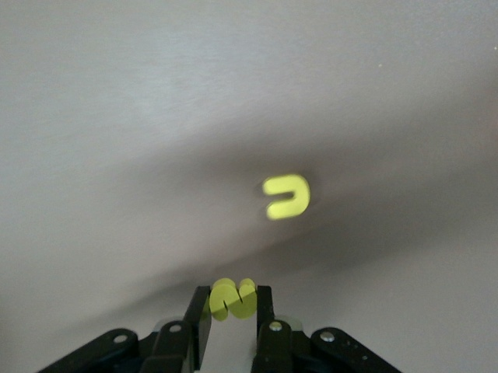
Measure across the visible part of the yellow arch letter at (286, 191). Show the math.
Real size ≈ 2.4 cm
Opposite edges: (284, 176), (290, 217)
Apparent size = √((290 − 284)² + (217 − 176)²) = 41 px
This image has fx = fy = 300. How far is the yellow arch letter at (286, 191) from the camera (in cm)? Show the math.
Depth = focal length × real size / apparent size = 300 × 2.4 / 41 = 17.6 cm
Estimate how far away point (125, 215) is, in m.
0.175
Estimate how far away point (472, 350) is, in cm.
20.8
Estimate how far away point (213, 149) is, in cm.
17.0
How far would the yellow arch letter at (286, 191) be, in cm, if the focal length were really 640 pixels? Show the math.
Depth = focal length × real size / apparent size = 640 × 2.4 / 41 = 37.5 cm
